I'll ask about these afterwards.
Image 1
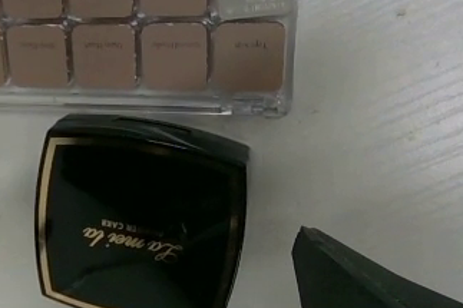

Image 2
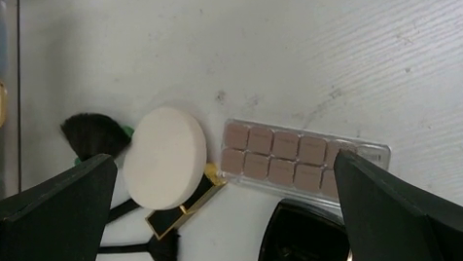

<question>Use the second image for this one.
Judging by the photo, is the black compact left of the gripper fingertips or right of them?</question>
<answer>Right.</answer>
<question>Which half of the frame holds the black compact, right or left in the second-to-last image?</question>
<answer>Left.</answer>
